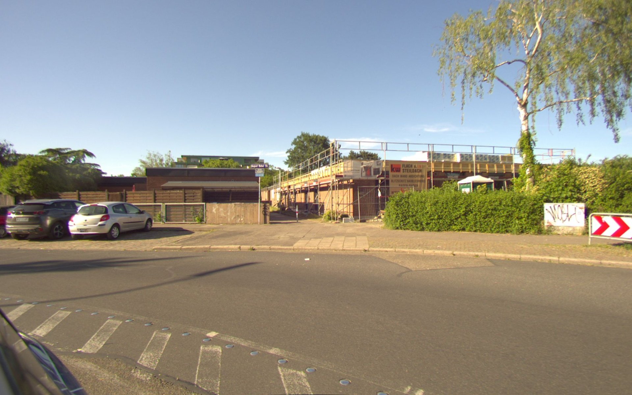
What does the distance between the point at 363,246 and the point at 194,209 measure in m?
12.1

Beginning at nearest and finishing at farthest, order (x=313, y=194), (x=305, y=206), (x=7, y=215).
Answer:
(x=7, y=215), (x=313, y=194), (x=305, y=206)

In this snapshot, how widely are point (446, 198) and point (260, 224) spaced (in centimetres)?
912

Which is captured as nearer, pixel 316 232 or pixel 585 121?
pixel 316 232

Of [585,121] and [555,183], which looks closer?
[555,183]

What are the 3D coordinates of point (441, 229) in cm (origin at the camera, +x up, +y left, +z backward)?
(-128, -515, -1298)

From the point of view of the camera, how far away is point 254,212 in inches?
713

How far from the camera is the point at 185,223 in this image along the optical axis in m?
18.6

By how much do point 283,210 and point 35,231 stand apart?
24.7 metres

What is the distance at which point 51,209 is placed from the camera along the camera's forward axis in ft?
44.6

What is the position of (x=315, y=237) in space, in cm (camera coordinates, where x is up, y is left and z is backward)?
(-144, -18, -1193)

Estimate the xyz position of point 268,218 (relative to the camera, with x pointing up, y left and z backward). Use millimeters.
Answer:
(-1155, 2369, -18064)

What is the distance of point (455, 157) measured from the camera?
22.4m

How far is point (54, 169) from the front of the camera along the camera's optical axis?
22119 mm

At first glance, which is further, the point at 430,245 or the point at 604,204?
the point at 604,204

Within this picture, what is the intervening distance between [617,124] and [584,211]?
8.74 metres

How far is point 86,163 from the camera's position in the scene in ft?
91.3

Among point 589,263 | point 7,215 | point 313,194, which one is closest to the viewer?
point 589,263

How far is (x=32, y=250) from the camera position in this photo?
10688mm

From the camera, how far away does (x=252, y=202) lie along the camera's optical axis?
66.8 feet

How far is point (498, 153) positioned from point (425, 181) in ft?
25.3

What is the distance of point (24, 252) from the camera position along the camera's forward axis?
399 inches

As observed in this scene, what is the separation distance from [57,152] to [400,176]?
1118 inches
